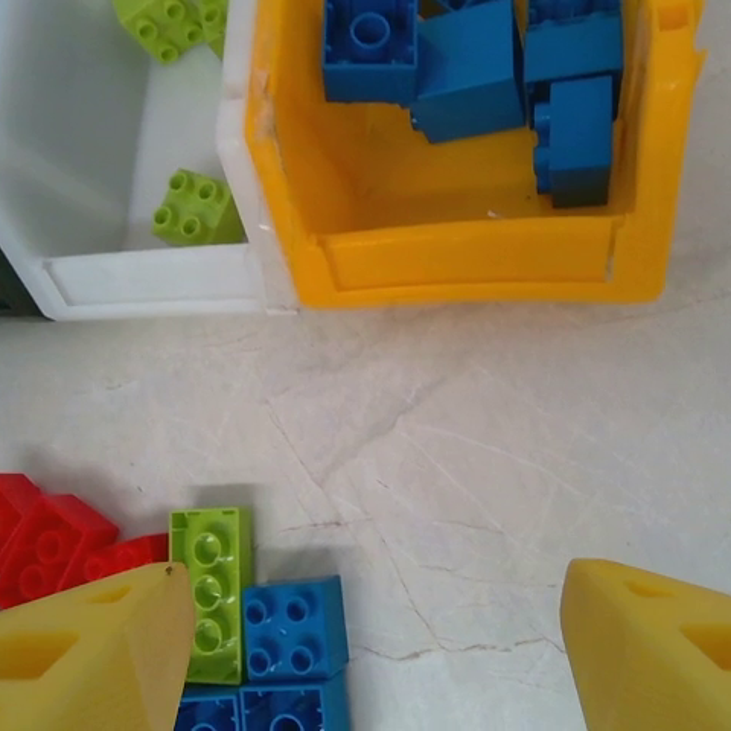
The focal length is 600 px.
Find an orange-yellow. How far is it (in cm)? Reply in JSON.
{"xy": [465, 252], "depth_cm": 18.8}
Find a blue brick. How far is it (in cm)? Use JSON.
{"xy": [294, 628], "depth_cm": 20.8}
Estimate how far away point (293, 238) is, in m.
0.195
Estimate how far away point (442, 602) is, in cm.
21.2
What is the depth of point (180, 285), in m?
0.226
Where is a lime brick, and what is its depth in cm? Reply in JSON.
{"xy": [212, 591], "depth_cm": 23.3}
